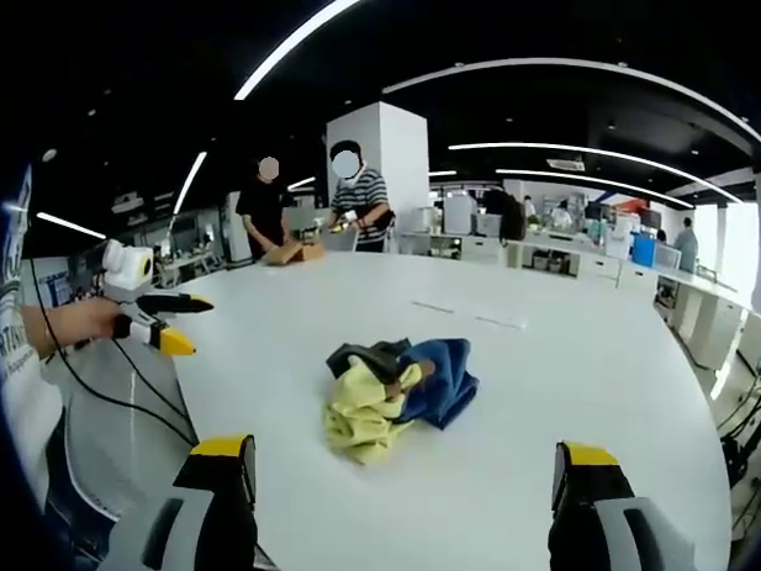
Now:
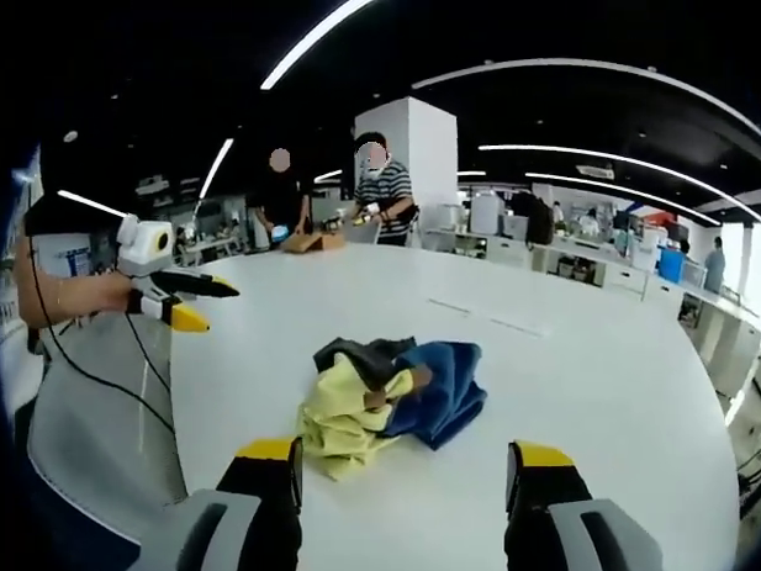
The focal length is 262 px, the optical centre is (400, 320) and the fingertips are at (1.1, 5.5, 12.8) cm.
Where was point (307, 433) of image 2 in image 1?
[333, 426]
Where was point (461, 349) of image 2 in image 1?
[454, 345]
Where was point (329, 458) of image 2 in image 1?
[359, 445]
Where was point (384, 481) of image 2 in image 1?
[401, 461]
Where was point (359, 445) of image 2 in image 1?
[381, 431]
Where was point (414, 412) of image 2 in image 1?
[422, 399]
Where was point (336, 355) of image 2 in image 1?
[349, 358]
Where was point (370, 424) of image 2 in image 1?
[388, 413]
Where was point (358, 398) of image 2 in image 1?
[379, 390]
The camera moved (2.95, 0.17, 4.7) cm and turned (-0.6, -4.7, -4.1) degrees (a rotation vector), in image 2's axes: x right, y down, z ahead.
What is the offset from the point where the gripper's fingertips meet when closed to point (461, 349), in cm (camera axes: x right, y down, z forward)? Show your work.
Same point in image 1: (454, 345)
Lens distortion: small
With the camera's turn undone = (454, 345) rotated by (0.6, 4.7, 4.1) degrees = (475, 347)
Shift in x = 475 - 461 = 14 px
Pixels from centre = 475 - 400 = 75 px
Depth = (focal length × move right - pixels from centre × move ahead) / shift = (262 × 2.95 - 75 × 4.7) / 14 = (772.9 - 352.5) / 14 = 420.4 / 14 = 30.0 cm
Right of the camera ≈ 7.2 cm
Down from the camera ≈ 3.4 cm
From the fingertips = (right, down, depth) - fingertips = (7.2, 3.4, 30.0) - (1.1, 5.5, 12.8) = (6.1, -2.1, 17.2) cm
Is that point where the fingertips would close? no
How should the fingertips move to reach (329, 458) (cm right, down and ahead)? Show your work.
Same point in image 1: (359, 445)
Lens distortion: too large to triangulate
Depth ≈ 21.9 cm
Right of the camera ≈ -6.7 cm
Down from the camera ≈ 13.1 cm
From the fingertips = (right, down, depth) - fingertips = (-6.7, 13.1, 21.9) - (1.1, 5.5, 12.8) = (-7.8, 7.6, 9.1) cm
Is that point where the fingertips would close? no
